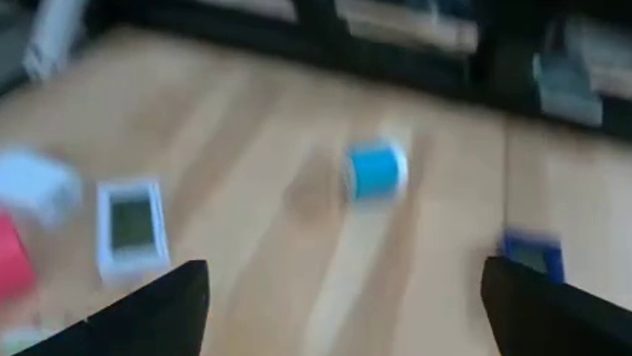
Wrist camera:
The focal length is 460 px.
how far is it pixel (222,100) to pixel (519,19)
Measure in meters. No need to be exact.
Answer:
Just about 0.24 meters.
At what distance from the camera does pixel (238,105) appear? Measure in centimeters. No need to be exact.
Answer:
Pixel (238,105) sits about 38 centimeters away.
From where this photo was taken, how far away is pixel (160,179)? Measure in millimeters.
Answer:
Roughly 304 millimeters.
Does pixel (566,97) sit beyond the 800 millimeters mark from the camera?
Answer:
nope
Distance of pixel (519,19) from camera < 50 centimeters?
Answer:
yep
